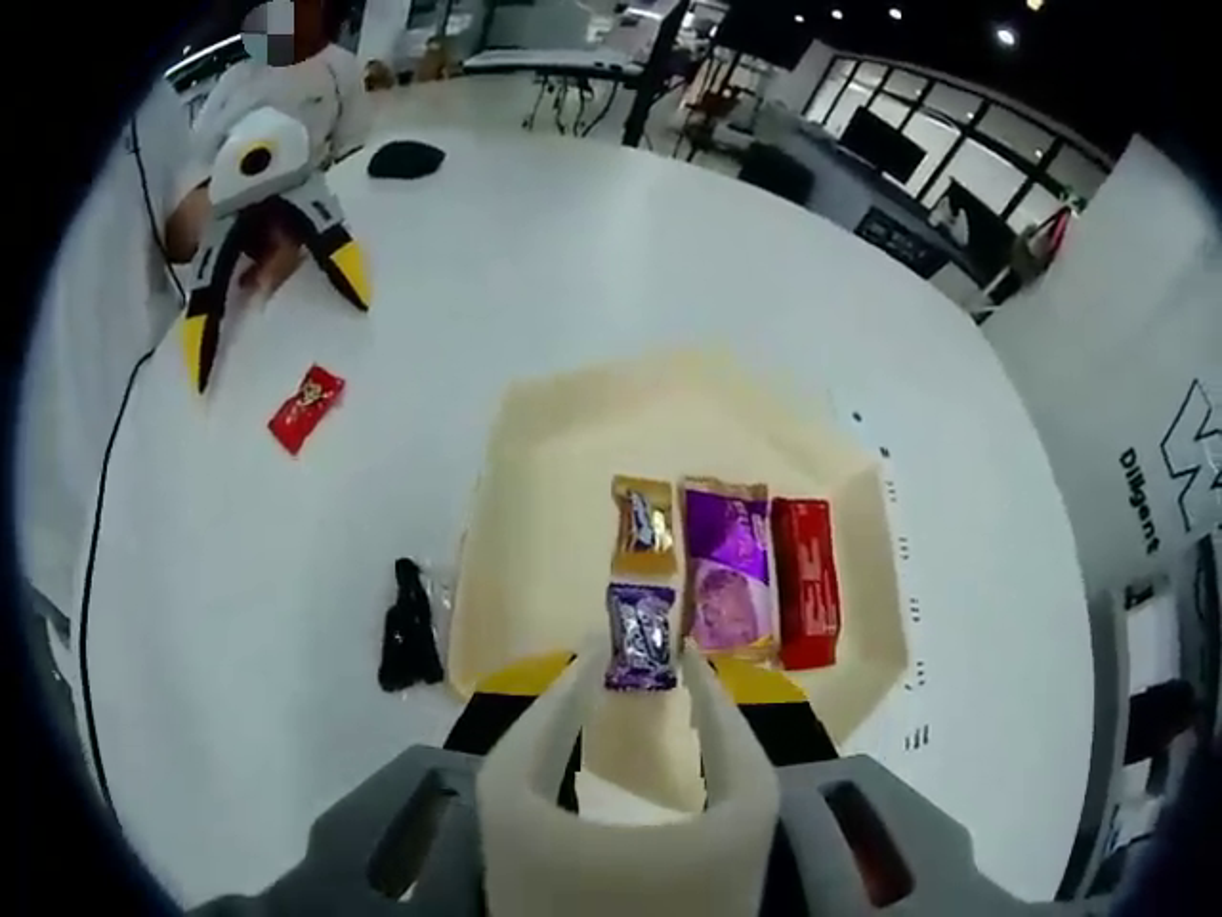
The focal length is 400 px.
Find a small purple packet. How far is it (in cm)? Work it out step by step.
Location: (638, 610)
Edges: (611, 637), (669, 637)
Apparent span = 669 - 611 = 58 px
Actual span ≈ 2.2 cm
Depth = focal length · actual span / apparent span = 400 · 2.2 / 58 = 15.2 cm
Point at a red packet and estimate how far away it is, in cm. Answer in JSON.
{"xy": [808, 587], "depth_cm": 16.7}
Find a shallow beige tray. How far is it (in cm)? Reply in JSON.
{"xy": [680, 415], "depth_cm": 21.0}
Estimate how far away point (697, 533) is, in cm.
17.2
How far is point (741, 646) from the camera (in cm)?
14.7
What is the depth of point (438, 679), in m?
0.123
